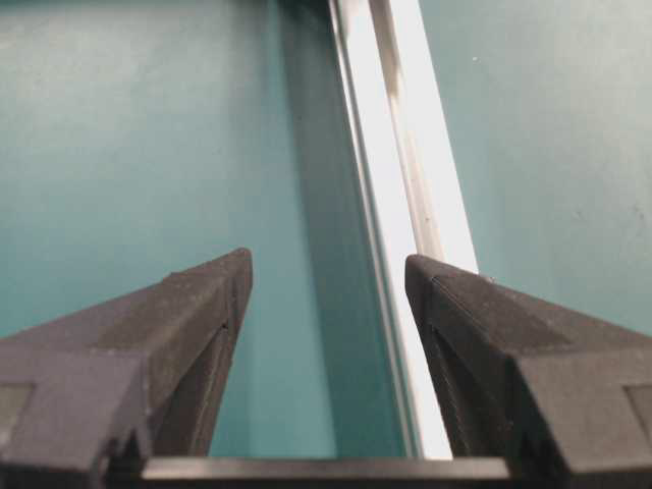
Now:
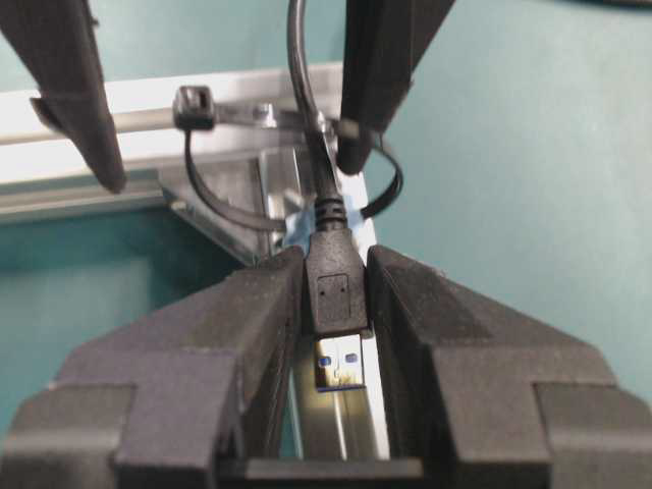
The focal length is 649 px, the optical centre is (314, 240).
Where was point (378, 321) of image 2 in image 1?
on the gripper
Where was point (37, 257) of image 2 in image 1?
out of view
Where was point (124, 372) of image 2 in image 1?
on the gripper
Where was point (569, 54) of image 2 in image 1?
out of view
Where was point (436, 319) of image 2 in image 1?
on the gripper
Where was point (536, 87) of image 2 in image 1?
out of view
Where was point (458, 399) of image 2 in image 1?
on the gripper
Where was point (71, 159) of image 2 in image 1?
out of view
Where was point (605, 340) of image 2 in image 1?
[571, 49]
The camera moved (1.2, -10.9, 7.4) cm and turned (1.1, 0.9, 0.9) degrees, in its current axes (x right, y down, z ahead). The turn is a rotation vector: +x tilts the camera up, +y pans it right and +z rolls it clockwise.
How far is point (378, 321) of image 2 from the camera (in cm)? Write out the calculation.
Match in image 1: it moves with the camera, so can't triangulate
Depth by eye: about 11.9 cm
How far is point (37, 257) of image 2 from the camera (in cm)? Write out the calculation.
Match in image 1: out of view, so can't triangulate
Depth by eye: about 20.5 cm
